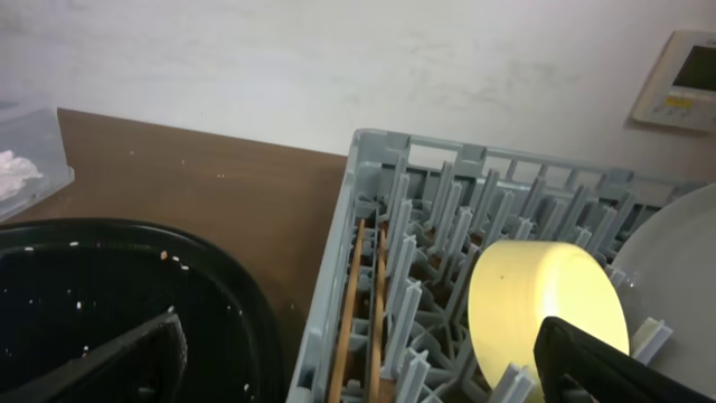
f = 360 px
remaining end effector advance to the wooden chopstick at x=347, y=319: 156 mm
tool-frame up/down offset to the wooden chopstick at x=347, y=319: down 139 mm
